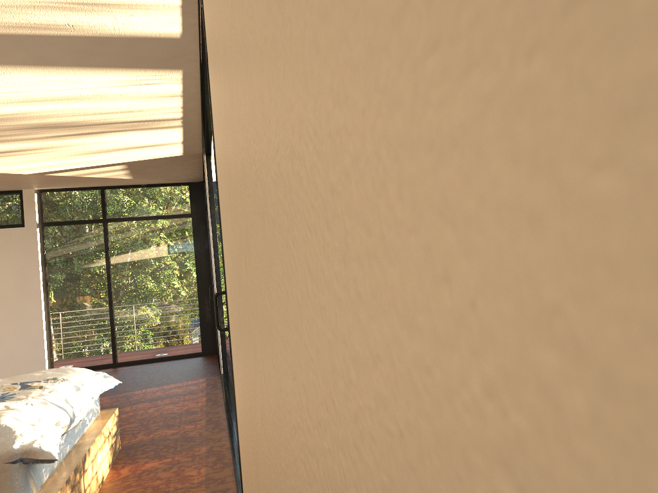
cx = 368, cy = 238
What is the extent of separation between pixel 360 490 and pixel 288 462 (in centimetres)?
23

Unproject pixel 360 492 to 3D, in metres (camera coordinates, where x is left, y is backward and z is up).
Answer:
(0.00, -0.20, -0.09)

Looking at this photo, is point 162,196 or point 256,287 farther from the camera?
point 162,196

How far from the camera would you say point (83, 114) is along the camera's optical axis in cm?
418

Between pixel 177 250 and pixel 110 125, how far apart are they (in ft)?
12.0

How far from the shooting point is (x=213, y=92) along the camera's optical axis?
4.22 feet

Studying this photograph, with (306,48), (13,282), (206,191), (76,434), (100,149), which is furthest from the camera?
(13,282)

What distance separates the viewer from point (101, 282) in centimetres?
774

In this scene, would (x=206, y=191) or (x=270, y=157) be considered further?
(x=206, y=191)

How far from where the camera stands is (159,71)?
3.72 m

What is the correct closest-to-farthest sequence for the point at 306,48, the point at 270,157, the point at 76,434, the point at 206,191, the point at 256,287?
the point at 306,48 → the point at 270,157 → the point at 256,287 → the point at 76,434 → the point at 206,191

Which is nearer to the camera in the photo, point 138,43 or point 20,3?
point 20,3

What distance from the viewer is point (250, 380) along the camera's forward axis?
30.6 inches

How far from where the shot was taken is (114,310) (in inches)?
305

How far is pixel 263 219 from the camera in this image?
45cm

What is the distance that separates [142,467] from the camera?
3311 millimetres

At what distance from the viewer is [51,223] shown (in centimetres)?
762

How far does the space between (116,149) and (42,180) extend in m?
1.57

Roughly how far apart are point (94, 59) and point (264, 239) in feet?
11.1

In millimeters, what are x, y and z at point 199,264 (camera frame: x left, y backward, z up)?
(2414, -8101, -373)

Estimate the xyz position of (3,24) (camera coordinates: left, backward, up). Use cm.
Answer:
(172, -267, 101)

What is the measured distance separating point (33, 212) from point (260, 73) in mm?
8314

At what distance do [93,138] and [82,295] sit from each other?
3.61 meters
